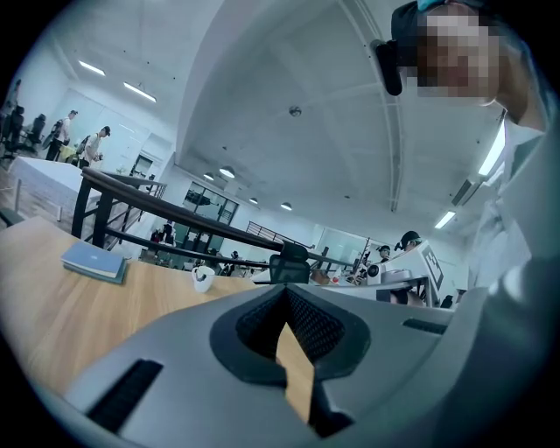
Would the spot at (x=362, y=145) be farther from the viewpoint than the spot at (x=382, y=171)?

No

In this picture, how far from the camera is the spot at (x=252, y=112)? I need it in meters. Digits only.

2.18

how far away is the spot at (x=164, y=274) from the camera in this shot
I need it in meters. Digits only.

0.43

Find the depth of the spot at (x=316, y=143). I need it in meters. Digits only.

2.64

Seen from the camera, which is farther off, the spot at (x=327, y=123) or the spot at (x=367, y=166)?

spot at (x=367, y=166)

